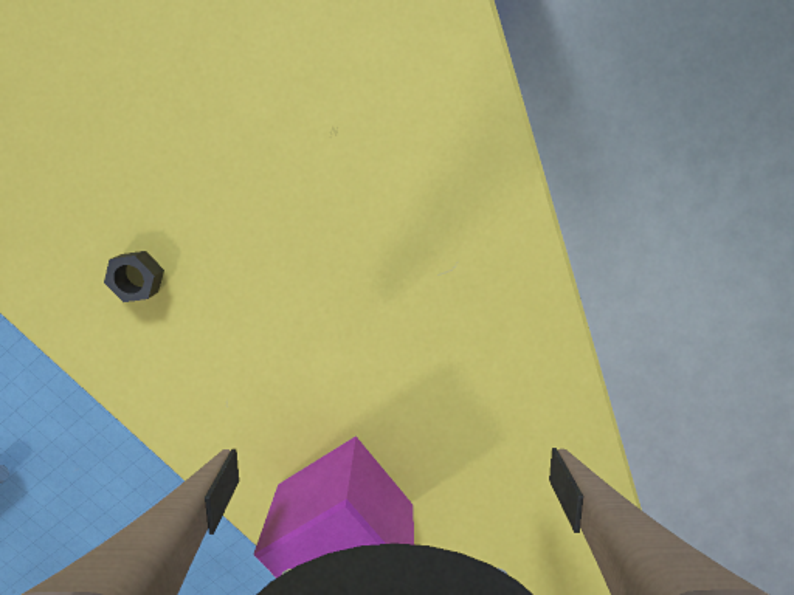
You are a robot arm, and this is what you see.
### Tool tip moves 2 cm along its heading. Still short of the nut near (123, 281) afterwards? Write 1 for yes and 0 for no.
1

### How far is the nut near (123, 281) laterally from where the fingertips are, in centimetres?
From here, 9.8 cm left.

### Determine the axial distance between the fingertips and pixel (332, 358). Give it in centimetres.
Roughly 4.7 cm ahead of the tips.

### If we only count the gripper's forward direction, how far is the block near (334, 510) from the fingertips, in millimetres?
It's 9 mm.

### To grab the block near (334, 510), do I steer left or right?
The block near (334, 510)? left.

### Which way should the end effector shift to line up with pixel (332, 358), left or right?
I'm going with left.

